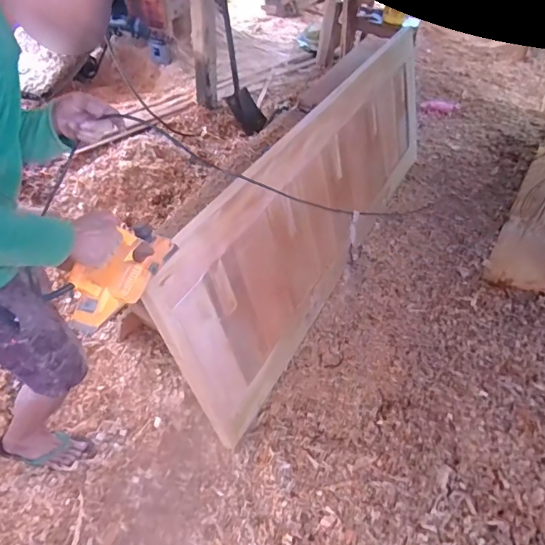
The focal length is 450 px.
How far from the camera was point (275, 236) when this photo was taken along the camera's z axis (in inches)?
59.25

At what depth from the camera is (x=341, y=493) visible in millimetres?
1390

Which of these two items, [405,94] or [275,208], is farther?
[405,94]

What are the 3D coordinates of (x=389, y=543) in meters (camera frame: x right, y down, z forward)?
(0.339, 0.787, 1.311)

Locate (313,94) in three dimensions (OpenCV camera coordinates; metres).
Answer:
(0.200, -0.867, 2.197)

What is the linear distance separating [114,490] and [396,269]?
4.805 feet

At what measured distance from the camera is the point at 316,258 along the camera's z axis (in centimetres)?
183.4

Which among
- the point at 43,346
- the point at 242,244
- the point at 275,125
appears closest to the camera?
the point at 43,346

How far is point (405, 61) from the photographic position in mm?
2296

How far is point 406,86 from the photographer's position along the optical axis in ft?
7.85

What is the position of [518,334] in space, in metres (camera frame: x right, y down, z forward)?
(0.990, 0.248, 1.816)

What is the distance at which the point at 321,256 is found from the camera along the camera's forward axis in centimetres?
185.7

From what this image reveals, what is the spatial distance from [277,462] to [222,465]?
0.578 ft

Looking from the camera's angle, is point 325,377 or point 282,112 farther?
point 282,112

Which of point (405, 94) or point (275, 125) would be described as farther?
point (405, 94)

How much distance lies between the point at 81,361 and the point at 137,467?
0.46m

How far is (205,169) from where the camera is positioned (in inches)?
100.81

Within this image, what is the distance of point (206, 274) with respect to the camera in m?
1.21

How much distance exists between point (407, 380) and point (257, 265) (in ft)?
2.40

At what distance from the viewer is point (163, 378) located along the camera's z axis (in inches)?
62.37

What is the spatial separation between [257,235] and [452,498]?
3.330 feet

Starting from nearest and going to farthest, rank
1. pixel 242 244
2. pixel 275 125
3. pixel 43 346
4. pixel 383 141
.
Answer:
pixel 43 346, pixel 242 244, pixel 275 125, pixel 383 141

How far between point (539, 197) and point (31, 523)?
8.780ft
